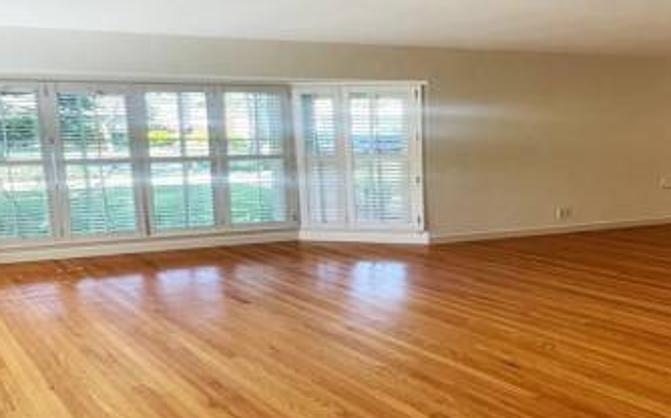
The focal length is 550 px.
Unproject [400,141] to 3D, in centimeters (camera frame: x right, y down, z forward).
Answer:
(76, -78, 610)

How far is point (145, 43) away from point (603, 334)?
438 cm

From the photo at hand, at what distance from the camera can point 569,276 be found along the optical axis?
16.3 ft

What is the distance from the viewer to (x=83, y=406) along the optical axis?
2.83m

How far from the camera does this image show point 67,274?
17.4ft

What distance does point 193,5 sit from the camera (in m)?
3.68

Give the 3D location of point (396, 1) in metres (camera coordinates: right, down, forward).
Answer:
(0.41, -1.36, 3.50)

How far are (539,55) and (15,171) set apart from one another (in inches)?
228

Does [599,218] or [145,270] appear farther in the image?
[599,218]

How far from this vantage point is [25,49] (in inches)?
187

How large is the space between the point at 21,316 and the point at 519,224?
205 inches

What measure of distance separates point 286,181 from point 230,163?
68 cm

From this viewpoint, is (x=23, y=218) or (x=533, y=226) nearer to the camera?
(x=23, y=218)

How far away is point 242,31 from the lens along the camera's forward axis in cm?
483

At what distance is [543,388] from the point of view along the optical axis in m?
2.86

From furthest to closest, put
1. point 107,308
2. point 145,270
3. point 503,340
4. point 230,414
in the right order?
point 145,270
point 107,308
point 503,340
point 230,414

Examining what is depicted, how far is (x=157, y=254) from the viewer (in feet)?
19.9

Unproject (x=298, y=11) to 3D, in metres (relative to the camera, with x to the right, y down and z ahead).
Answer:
(-0.24, -1.42, 3.87)

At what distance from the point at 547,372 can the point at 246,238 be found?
411 cm

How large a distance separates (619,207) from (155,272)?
5720 mm

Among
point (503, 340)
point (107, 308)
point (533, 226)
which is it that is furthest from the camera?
point (533, 226)

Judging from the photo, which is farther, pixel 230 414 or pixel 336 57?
pixel 336 57

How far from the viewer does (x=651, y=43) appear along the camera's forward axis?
17.8 feet
